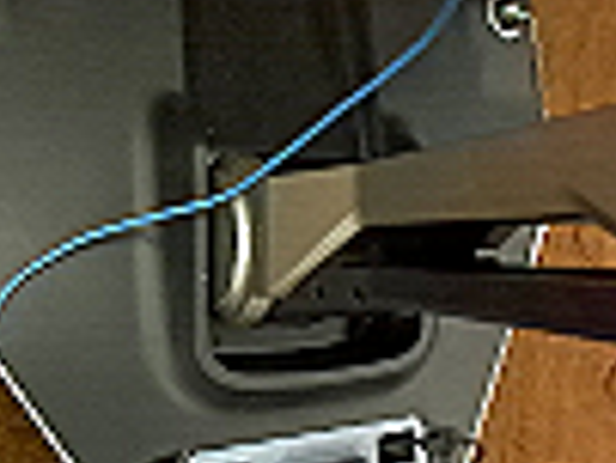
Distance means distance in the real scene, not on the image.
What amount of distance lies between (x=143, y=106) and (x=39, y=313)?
0.170 metres

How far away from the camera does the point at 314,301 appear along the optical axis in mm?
326

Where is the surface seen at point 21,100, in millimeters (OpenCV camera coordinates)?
(-203, -93, 380)

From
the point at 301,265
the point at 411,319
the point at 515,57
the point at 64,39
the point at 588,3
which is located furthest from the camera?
the point at 588,3

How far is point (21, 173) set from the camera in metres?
0.373

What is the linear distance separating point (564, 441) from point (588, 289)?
114.1cm

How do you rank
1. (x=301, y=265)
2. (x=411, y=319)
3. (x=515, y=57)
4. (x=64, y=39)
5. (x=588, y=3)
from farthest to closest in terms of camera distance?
(x=588, y=3) → (x=515, y=57) → (x=411, y=319) → (x=64, y=39) → (x=301, y=265)

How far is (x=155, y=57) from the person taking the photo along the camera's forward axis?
1.398ft

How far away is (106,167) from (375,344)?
270 mm

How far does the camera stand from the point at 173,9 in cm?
44.0

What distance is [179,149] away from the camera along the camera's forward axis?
42.0 centimetres

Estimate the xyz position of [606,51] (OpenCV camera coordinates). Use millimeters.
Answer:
(587, -355, 1148)

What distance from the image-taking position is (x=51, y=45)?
395mm

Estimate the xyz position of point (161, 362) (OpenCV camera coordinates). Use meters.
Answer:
(-0.108, 0.097, 0.399)

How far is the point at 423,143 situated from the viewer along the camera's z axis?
1.813ft

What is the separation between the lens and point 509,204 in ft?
0.653

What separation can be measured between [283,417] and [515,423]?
82.7 cm

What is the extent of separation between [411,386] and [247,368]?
173mm

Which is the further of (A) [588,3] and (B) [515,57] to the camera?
(A) [588,3]

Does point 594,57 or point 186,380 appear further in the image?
point 594,57

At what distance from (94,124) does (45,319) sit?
0.475ft

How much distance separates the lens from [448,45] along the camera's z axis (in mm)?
587

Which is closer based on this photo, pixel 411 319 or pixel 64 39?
pixel 64 39
